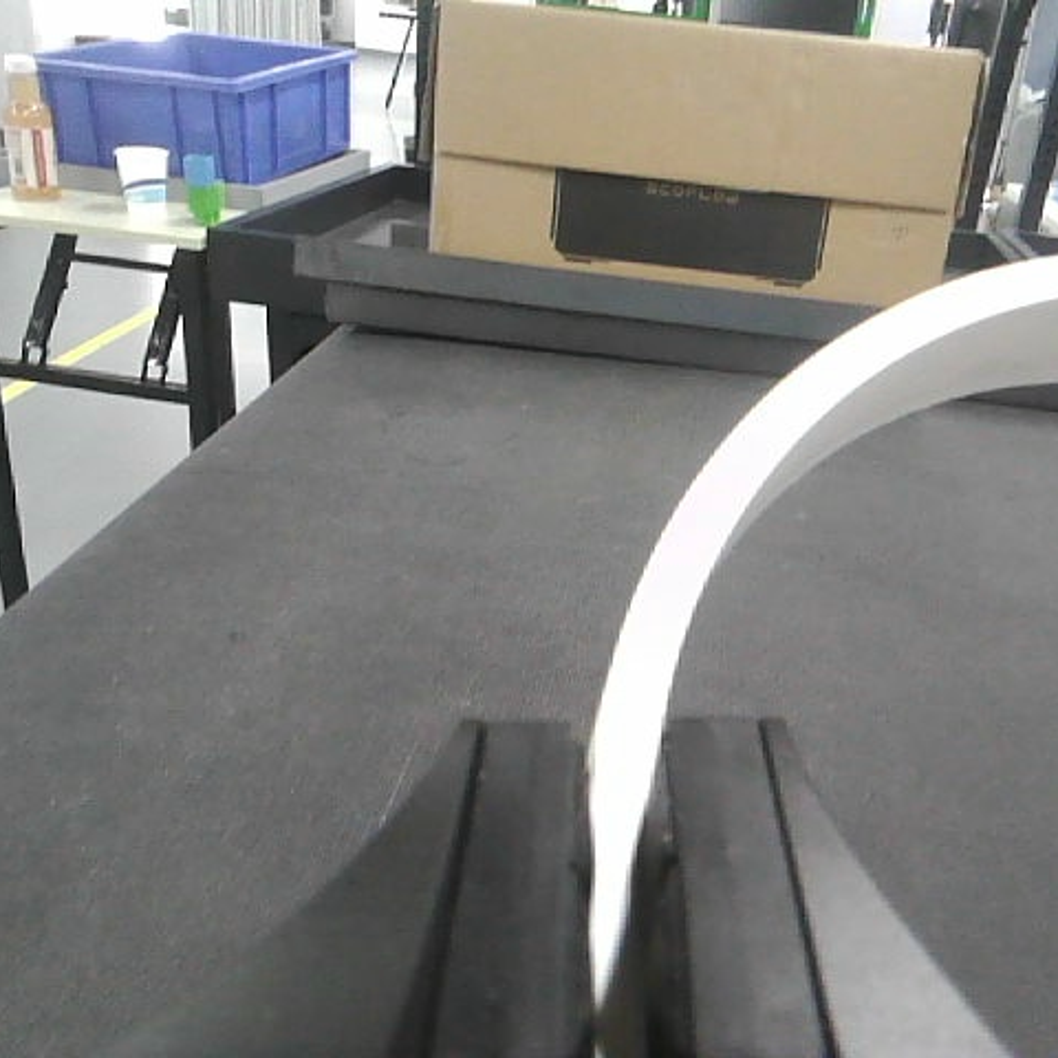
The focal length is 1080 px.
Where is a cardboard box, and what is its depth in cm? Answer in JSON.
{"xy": [682, 153], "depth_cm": 92.6}
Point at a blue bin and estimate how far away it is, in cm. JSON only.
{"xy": [261, 104], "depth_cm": 152.3}
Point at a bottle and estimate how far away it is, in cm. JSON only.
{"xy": [31, 144], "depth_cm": 139.9}
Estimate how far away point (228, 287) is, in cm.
137.3
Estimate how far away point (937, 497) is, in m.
0.777
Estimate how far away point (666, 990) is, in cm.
8.1
